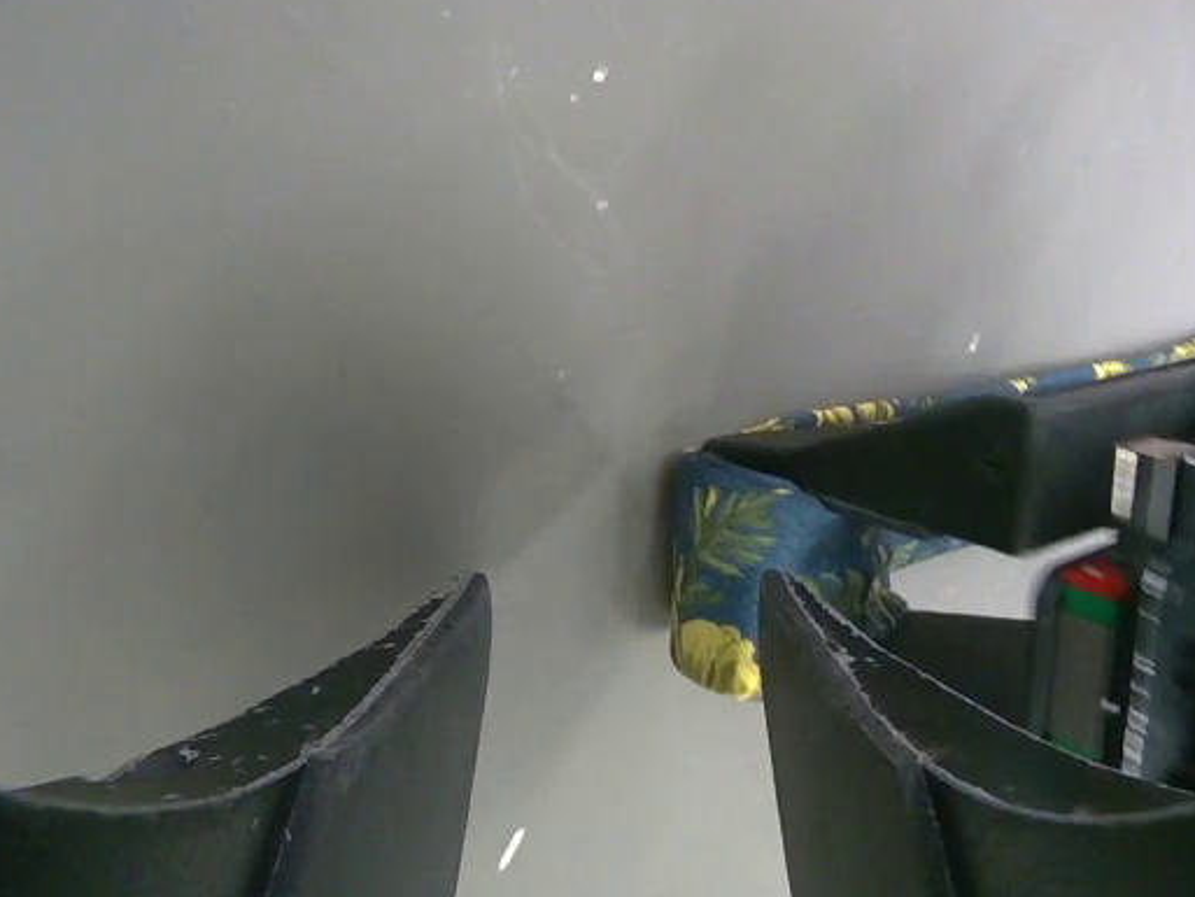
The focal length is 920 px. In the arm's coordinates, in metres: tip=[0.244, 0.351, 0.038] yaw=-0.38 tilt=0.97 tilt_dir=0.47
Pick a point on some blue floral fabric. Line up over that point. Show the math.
Blue floral fabric: at (741, 523)
Where the gripper would land: (535, 551)
Gap right in the image ≈ 0.026 m
Gap up in the image ≈ 0.006 m
Image right, in the arm's axes = (cos(yaw), sin(yaw)) = (cos(-0.38), sin(-0.38)) = (0.929, -0.371)
Image up, in the arm's axes = (-sin(yaw), cos(yaw)) = (0.371, 0.929)
Move = gap right · image right + gap up · image up = 0.026 · (0.929, -0.371) + 0.006 · (0.371, 0.929) = (0.026, -0.004) m
Target = tip + move = (0.244, 0.351) + (0.026, -0.004) = (0.270, 0.347) m
Length of the move = √(0.026² + (-0.004)²) = 0.026 m
Lined up before moving (within 0.02 m)? 0.026 ≥ 0.02, so no
